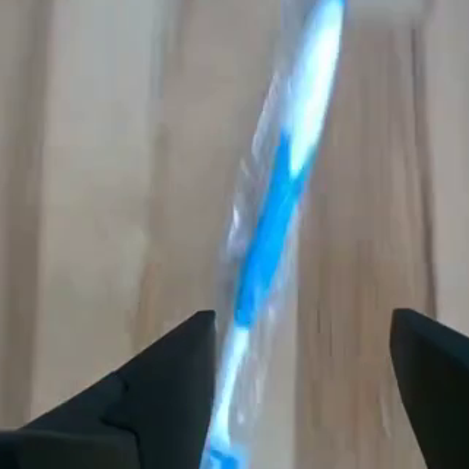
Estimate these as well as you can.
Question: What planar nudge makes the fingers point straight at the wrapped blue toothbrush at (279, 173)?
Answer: 0.6 cm left; 2.5 cm up.

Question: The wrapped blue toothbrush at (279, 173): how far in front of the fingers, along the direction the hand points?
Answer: 5.1 cm.

